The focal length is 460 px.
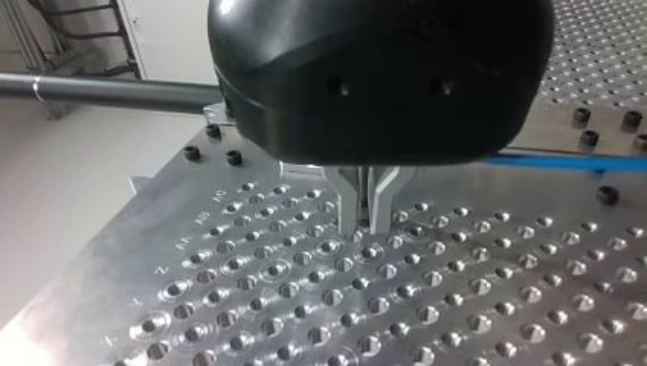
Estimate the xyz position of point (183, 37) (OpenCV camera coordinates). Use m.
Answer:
(-0.511, -0.565, 1.642)

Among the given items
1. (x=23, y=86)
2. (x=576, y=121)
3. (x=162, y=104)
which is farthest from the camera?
(x=23, y=86)

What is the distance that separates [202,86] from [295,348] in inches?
13.45

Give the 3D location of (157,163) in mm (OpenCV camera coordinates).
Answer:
(-590, -116, 1605)

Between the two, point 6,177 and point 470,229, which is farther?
point 6,177

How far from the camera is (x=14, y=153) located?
5.676 feet

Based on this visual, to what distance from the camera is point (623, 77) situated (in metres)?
0.36

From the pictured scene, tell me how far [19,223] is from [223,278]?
1.47m

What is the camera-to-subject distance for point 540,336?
0.583 feet

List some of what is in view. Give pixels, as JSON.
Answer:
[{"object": "blue cable", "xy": [562, 160]}]

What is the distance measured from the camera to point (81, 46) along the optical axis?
1998 millimetres

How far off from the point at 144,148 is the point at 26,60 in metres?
0.68

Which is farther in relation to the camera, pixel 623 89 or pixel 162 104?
pixel 162 104

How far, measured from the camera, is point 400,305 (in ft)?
0.64

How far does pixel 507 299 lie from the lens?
0.19m

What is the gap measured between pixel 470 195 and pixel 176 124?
5.652 ft

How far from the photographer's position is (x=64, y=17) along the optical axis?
1896mm

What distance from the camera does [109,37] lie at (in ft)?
6.52
